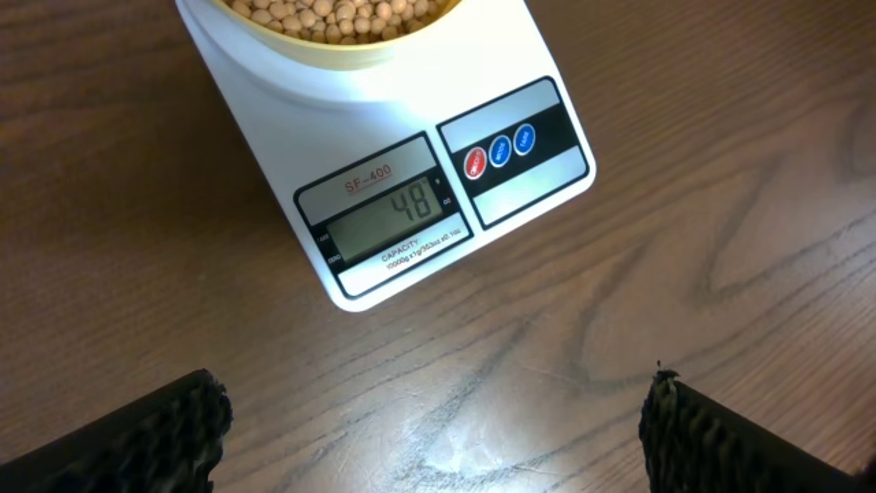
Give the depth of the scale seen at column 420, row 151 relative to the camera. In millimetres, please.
about 207 mm
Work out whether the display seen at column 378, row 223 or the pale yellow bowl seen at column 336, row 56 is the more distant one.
the display
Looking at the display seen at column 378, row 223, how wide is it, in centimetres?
about 2.0 cm
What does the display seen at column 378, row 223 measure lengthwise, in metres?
about 0.050 m
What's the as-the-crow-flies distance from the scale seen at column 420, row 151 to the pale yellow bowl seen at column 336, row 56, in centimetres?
about 5.8 cm
